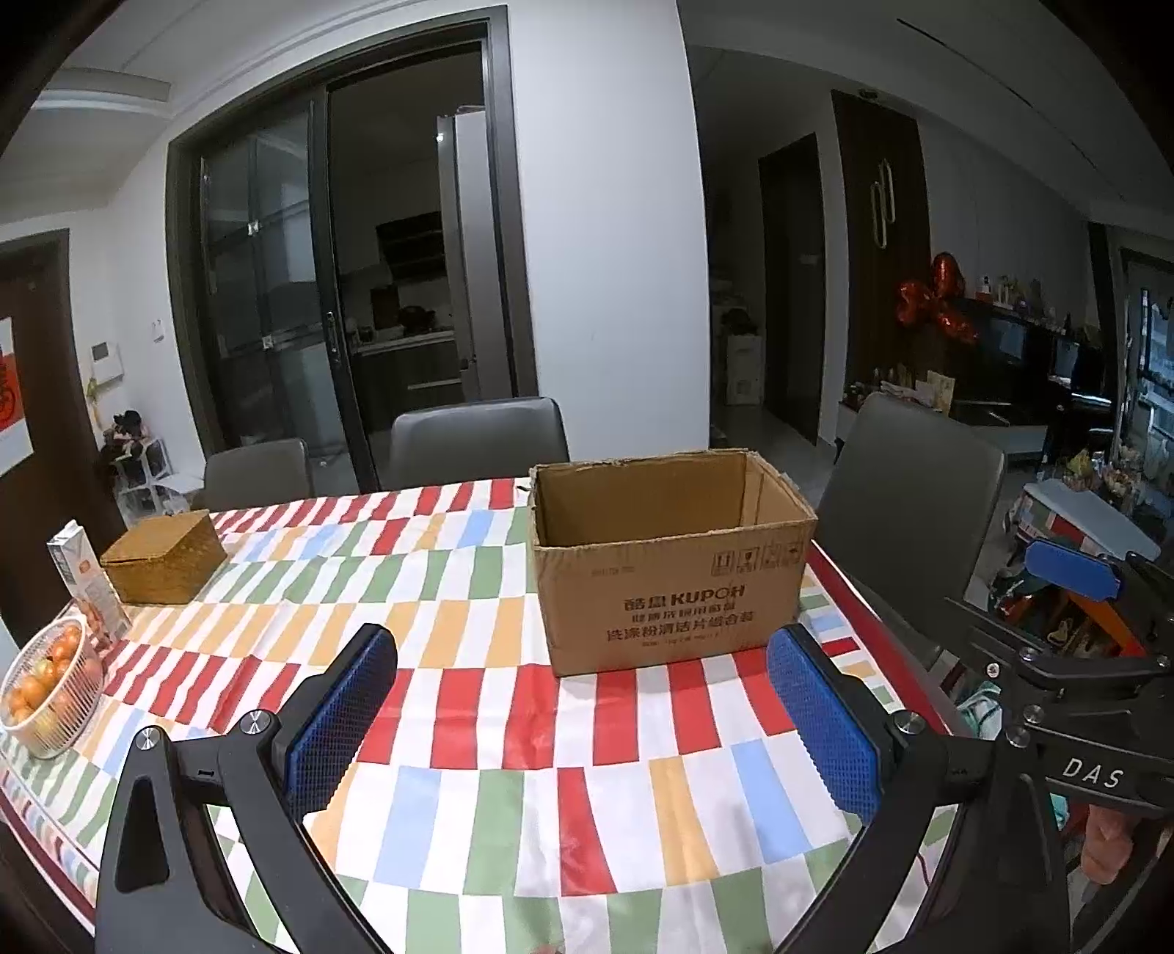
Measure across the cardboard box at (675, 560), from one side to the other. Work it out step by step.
Physical span ≈ 20.0 cm
Edges: (666, 456), (684, 658)
Apparent span = √((684 - 666)² + (658 - 456)²) = 203 px
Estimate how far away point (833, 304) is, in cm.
218.8
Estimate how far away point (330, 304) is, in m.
1.373
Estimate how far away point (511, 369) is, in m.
1.503
